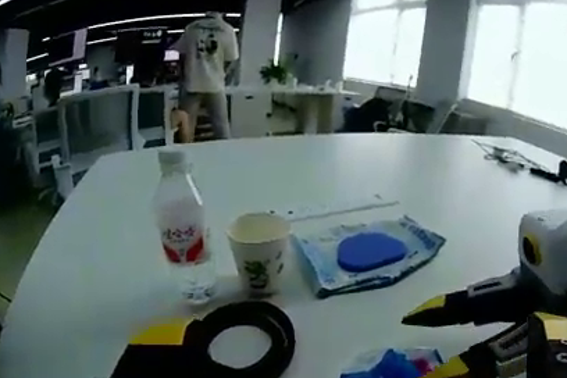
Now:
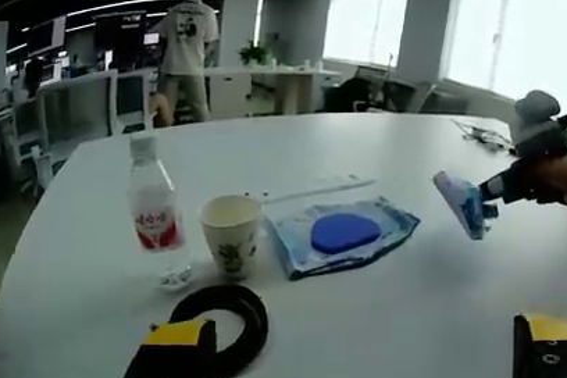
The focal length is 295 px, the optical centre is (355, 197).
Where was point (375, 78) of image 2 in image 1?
[395, 98]
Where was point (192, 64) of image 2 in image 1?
[213, 81]
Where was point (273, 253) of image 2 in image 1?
[299, 271]
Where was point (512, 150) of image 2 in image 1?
[532, 169]
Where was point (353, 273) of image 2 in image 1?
[380, 291]
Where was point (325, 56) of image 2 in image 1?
[345, 76]
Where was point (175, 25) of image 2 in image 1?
[196, 41]
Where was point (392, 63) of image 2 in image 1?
[412, 83]
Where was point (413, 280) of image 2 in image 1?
hidden
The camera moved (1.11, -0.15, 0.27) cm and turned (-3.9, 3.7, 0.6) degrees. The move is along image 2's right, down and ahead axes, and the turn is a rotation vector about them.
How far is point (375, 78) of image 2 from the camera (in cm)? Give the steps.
Same point in image 1: (395, 98)
Lens distortion: too large to triangulate
Depth ~ 277.8 cm
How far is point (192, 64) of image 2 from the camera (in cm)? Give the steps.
Same point in image 1: (213, 81)
Lens distortion: too large to triangulate
Depth ~ 202.1 cm
